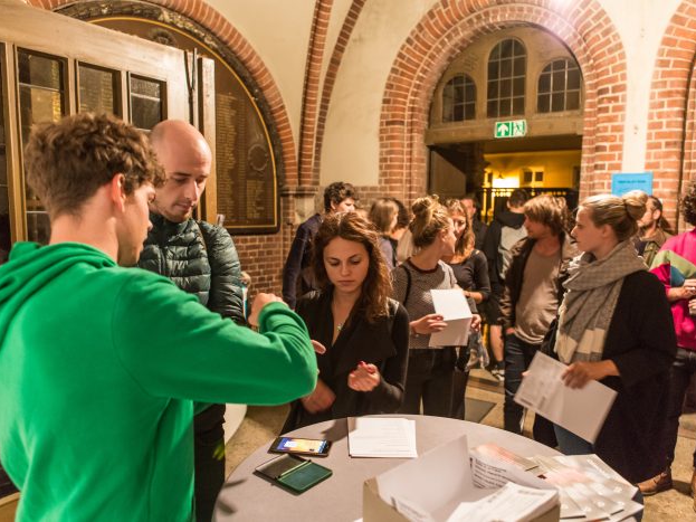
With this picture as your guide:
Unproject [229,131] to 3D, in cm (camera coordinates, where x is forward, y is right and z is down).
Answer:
(568, -131, -144)

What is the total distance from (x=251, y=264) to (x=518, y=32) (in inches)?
154

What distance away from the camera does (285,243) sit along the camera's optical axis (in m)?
6.41

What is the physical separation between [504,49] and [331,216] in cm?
442

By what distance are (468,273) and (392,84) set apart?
3237mm

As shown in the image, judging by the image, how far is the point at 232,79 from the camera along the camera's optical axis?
5608 millimetres

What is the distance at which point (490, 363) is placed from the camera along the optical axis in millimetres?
5297

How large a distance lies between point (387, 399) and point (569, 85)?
4.63 metres

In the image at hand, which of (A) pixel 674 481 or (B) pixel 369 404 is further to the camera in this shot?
(A) pixel 674 481

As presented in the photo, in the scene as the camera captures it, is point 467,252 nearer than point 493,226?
Yes

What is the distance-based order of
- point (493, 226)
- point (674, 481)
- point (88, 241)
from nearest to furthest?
point (88, 241) → point (674, 481) → point (493, 226)

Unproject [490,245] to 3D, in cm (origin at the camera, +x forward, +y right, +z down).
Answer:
(536, 150, -16)

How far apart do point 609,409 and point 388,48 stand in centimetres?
504

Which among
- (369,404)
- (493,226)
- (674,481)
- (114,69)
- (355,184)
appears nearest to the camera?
(369,404)

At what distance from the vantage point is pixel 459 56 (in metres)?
5.90

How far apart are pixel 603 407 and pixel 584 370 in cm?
16

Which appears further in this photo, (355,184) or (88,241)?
(355,184)

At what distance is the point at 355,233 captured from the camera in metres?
2.13

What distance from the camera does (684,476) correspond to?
3.26m

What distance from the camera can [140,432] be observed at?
99 cm

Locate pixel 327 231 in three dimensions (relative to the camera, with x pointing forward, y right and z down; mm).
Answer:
(2178, -86, -124)

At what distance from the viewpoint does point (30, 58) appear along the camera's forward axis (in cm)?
261

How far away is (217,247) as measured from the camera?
201cm
